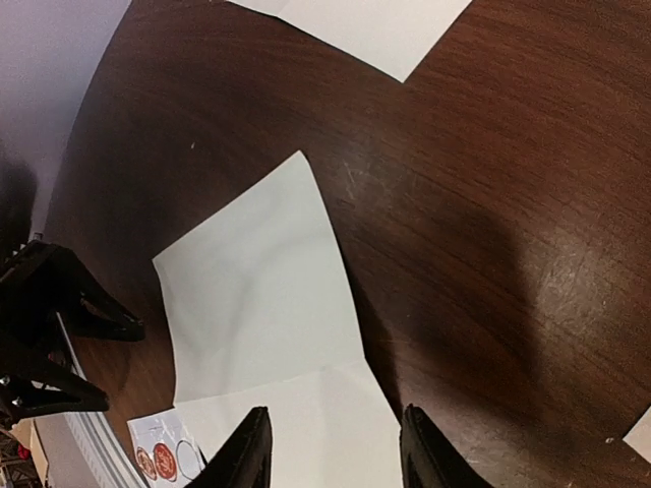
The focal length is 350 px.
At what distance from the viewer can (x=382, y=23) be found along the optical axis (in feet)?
0.507

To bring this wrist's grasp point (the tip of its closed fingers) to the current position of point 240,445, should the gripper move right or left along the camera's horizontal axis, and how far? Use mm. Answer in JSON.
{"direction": "left", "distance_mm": 23}

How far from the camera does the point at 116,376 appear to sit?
25.6 centimetres

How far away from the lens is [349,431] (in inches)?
5.61

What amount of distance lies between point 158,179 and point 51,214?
0.350 m

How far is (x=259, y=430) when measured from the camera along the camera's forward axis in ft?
0.268

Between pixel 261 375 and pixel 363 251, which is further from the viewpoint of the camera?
pixel 261 375

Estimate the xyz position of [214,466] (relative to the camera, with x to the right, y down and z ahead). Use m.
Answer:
(-0.025, 0.049, 0.061)

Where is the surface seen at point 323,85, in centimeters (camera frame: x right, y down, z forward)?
(-0.3, -8.2, 16.9)

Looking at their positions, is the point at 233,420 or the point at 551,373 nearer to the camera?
the point at 551,373

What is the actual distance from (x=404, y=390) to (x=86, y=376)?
0.353 m

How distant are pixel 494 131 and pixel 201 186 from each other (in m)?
0.172

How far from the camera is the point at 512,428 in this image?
108 millimetres

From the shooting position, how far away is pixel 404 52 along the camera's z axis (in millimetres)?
147

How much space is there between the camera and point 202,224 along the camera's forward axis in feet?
0.670

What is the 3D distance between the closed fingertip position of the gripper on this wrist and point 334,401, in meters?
0.059

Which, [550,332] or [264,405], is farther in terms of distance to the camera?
[264,405]

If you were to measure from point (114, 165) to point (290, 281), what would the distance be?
24.9cm

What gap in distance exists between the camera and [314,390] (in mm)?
154

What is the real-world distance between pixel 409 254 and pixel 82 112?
1.644ft

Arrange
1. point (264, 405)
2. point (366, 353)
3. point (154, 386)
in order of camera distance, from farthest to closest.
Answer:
point (154, 386), point (264, 405), point (366, 353)

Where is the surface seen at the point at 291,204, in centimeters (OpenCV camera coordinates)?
(-1.9, -1.8, 17.1)

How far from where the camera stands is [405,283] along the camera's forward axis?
0.138m

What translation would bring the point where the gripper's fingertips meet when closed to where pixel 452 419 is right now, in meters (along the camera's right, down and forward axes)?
(0.048, 0.017, 0.029)

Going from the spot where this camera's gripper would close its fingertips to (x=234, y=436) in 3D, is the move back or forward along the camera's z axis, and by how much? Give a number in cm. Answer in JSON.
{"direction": "back", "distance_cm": 1.9}

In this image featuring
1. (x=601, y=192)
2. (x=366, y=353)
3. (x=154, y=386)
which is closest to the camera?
(x=601, y=192)

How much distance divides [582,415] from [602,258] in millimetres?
60
